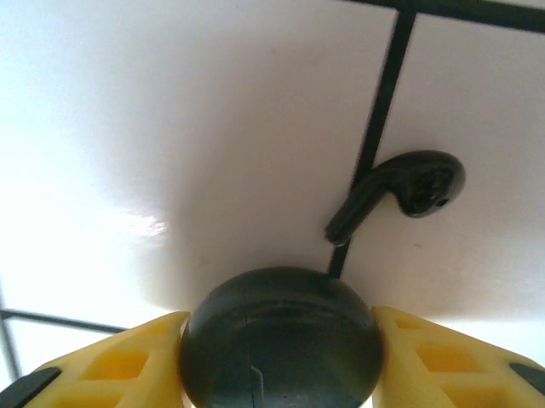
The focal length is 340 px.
> I need to know which of the spot at pixel column 117, row 296 and the round black charging case at column 281, row 349 is farther from the camera. Reply in plain English.
The spot at pixel column 117, row 296 is the more distant one.
> is the spot at pixel column 54, row 164 further away than 100 mm from cam
no
> For this image, is the camera closer to the black earbud at column 417, row 183 or not, when compared with the spot at pixel column 498, row 303?
yes
> How far away from the viewer does the spot at pixel column 218, row 232 sit? Reply in plain English.
The camera is 88 mm from the spot at pixel column 218, row 232.
> how far away is the spot at pixel column 215, row 259 from the camera in this shot
Reply in plain English.
Roughly 92 mm.
> If I'm looking through this camera, how far away is the spot at pixel column 181, row 376? Reply in plain English.
Its depth is about 77 mm.
> How long would a straight line from the round black charging case at column 281, row 349 to the black earbud at column 417, row 183 be? Reply in plain English.
It comes to 46 mm.
